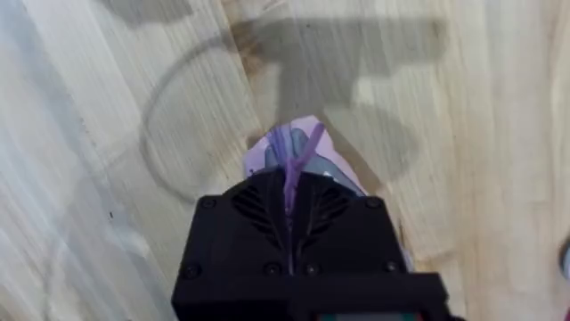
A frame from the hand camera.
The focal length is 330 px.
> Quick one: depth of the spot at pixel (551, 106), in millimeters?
262 millimeters
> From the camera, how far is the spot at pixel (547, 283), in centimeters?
31.6 centimeters
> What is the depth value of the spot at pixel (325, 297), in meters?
0.110 meters
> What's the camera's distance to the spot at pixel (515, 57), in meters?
0.249 meters
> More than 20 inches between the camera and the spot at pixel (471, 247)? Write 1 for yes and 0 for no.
0
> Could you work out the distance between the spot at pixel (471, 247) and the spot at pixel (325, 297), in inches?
9.9 inches
